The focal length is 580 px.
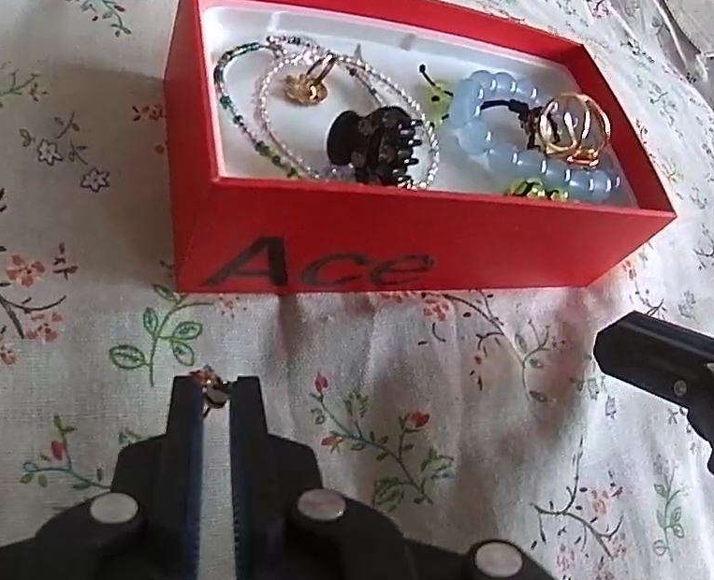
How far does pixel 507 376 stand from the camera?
0.196 metres

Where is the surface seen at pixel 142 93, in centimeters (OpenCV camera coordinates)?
(-7.6, -7.2, 18.9)

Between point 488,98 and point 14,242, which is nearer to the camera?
point 14,242

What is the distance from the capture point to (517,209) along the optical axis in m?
0.159

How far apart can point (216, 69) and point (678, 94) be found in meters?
0.404

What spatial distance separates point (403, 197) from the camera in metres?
0.142

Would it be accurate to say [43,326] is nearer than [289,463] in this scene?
No

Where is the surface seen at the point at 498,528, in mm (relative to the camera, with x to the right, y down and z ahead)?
(48, 74, 167)

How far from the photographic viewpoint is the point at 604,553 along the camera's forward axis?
7.13 inches

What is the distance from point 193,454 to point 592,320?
0.188 m

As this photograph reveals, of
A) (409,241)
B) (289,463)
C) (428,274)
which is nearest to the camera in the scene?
(289,463)

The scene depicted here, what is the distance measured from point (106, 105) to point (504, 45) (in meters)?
0.160

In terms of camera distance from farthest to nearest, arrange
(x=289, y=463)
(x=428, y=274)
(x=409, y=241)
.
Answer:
1. (x=428, y=274)
2. (x=409, y=241)
3. (x=289, y=463)

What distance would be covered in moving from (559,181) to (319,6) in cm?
10.2

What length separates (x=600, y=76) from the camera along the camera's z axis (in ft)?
0.734

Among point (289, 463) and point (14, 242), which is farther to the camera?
point (14, 242)

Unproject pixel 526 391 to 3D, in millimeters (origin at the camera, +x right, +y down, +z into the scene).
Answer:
(61, 36, 196)

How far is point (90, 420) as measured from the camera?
0.137 m

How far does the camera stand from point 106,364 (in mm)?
145

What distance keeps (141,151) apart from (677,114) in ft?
1.269

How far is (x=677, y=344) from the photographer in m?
0.169

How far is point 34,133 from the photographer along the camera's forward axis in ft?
0.527

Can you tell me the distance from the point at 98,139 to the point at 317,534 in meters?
0.154
